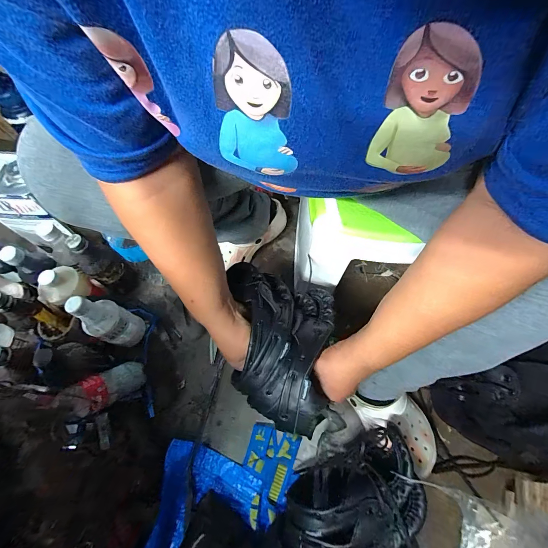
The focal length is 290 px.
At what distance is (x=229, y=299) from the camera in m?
0.374

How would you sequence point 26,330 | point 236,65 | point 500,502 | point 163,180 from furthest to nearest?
point 26,330
point 500,502
point 163,180
point 236,65

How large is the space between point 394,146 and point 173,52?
13.5cm

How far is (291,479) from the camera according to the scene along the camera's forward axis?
49.9 cm

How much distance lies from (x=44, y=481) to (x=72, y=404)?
0.101 metres

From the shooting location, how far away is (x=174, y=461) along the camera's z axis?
49.1 cm

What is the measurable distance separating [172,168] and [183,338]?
0.433 m

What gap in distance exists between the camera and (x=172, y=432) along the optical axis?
0.531m

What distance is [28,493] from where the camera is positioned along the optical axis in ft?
1.294

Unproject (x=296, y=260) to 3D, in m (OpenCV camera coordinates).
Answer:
(0.052, -0.033, 0.673)

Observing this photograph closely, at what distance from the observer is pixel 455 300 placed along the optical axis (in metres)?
0.249

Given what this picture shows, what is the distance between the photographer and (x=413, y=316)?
27.6 centimetres

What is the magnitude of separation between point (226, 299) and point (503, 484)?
0.564 m

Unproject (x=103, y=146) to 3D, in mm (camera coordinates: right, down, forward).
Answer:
(-128, -96, 217)

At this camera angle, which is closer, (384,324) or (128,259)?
(384,324)

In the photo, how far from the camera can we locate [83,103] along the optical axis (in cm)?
17.7

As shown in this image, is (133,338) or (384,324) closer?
(384,324)

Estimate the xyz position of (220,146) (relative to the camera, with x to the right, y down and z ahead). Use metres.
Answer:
(-0.035, -0.083, 0.189)

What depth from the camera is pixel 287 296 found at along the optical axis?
45.9 cm

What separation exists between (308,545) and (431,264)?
1.287ft

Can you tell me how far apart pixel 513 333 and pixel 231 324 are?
0.312 m

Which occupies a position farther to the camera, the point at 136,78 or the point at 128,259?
the point at 128,259

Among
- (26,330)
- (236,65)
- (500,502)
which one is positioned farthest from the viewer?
(26,330)
